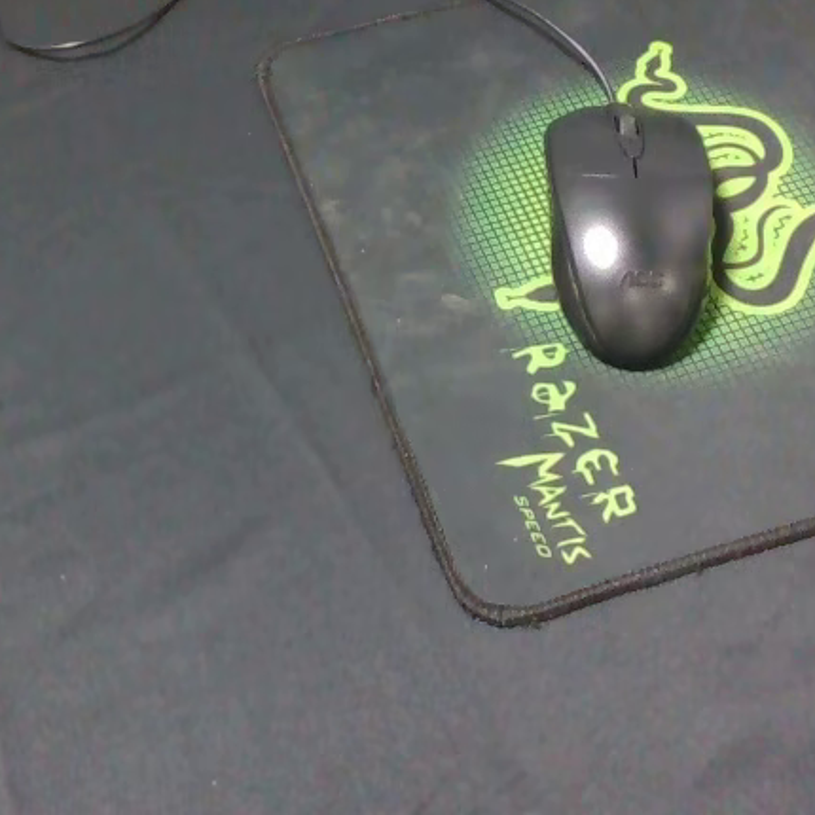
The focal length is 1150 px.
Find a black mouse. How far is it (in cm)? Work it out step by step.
Location: (632, 181)
Opposite edges: (552, 240), (711, 232)
Span in the image = √((711 − 552)² + (240 − 232)²) = 159 px
True span ≈ 5.3 cm
Distance from the camera = focal length × true span / span in the image = 1150 × 5.3 / 159 = 38.3 cm
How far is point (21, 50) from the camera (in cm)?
50.8
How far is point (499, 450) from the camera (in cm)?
39.0
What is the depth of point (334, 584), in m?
0.369
